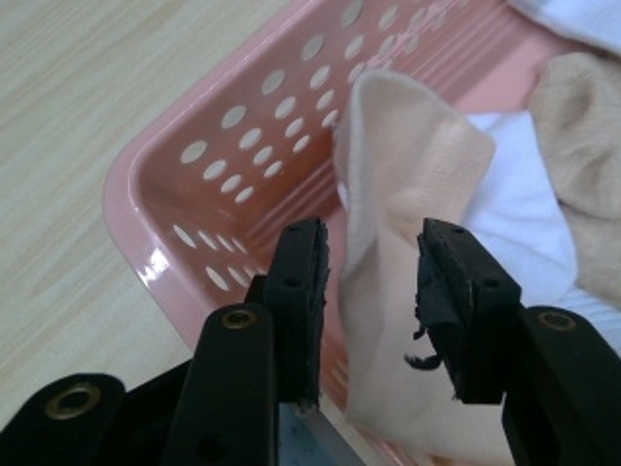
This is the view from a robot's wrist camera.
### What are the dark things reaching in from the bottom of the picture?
They are the black jaws of a gripper.

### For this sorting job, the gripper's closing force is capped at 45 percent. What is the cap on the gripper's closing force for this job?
The closing force is capped at 45 percent.

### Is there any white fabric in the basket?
Yes, there is some white fabric in the basket.

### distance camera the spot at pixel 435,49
About 7.1 in

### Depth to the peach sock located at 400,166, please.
About 5.3 in

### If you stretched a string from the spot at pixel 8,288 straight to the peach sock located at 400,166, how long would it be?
About 7.3 in

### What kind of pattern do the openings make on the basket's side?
Rows of oval holes and slots

